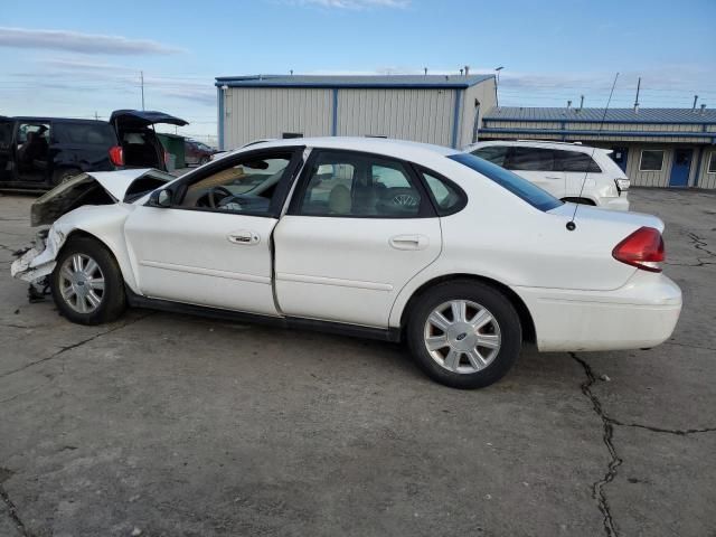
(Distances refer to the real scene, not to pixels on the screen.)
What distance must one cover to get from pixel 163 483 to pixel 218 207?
7.25 feet

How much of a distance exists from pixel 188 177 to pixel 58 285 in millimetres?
1484

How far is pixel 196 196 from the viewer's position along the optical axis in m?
4.38

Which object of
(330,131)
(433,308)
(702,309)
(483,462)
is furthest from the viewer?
(330,131)

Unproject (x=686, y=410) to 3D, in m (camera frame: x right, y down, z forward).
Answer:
(2.06, 0.89, 3.63)

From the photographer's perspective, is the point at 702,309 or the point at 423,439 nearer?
the point at 423,439

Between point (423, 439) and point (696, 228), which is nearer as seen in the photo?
point (423, 439)

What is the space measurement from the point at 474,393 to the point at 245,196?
2213 mm

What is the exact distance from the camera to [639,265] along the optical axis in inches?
135

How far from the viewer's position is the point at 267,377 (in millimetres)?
3895

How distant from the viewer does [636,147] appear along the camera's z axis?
3297 centimetres

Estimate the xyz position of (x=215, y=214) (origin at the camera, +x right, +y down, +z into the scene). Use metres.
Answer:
(-1.03, -0.39, 4.20)

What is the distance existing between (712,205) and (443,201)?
2189cm

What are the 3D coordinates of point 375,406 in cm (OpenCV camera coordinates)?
(11, 84, 354)

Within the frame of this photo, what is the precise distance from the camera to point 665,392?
3.91 meters

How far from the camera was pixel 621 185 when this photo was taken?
9391mm

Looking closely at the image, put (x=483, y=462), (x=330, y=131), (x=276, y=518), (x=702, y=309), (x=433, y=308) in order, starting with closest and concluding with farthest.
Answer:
(x=276, y=518), (x=483, y=462), (x=433, y=308), (x=702, y=309), (x=330, y=131)

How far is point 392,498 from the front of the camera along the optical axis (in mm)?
2639

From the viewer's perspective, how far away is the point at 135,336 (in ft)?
15.0

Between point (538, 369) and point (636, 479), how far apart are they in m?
1.40

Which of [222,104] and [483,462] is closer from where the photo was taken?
[483,462]

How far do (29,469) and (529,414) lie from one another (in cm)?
270

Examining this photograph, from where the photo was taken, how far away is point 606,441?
10.6 ft
